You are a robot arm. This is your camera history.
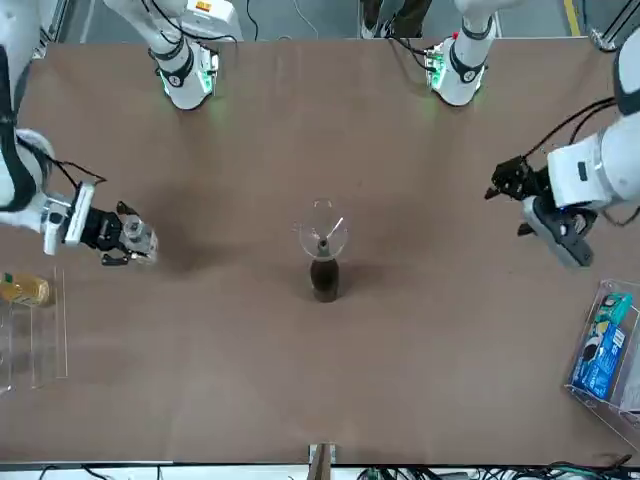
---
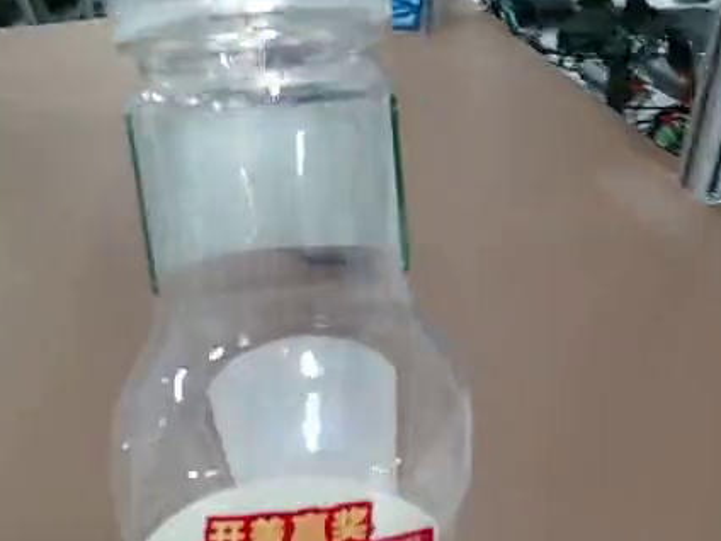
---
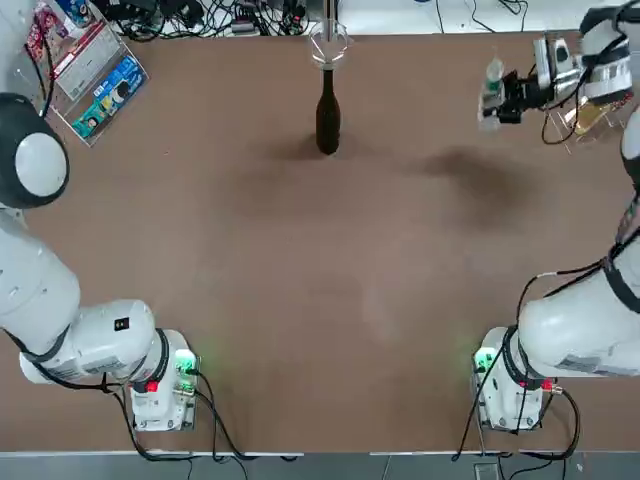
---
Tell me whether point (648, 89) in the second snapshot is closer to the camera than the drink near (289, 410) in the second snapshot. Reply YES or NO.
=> NO
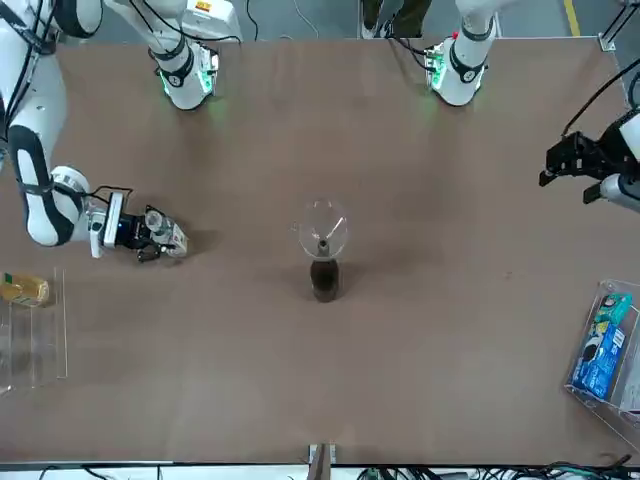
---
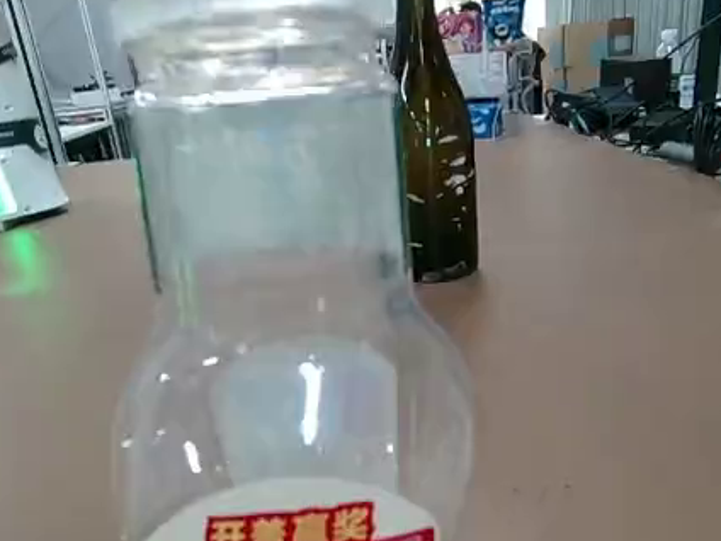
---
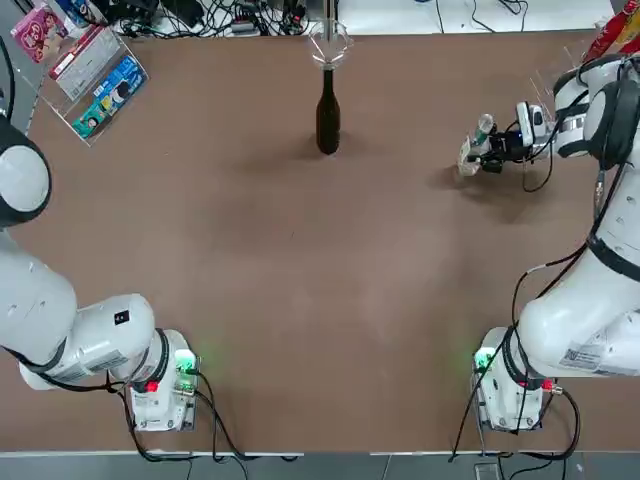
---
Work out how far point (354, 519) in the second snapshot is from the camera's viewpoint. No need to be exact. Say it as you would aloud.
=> eight centimetres
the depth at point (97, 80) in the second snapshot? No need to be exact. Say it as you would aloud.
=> one hundred eighteen centimetres
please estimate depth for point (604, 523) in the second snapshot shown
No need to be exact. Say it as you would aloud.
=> thirty-six centimetres
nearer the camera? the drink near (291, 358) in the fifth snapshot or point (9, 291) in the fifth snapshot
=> the drink near (291, 358) in the fifth snapshot
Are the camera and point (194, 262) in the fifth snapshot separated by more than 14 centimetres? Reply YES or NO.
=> NO
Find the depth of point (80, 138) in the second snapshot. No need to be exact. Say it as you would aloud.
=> ninety-four centimetres
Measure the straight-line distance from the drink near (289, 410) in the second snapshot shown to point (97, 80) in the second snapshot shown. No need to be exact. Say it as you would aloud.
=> one hundred twenty-three centimetres
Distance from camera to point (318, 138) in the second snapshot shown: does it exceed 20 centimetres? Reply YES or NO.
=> NO
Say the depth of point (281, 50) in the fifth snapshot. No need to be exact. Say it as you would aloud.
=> nine centimetres
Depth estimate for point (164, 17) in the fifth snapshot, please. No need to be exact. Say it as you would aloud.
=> nine centimetres
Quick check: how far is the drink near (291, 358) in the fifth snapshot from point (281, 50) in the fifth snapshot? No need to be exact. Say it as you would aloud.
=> four centimetres
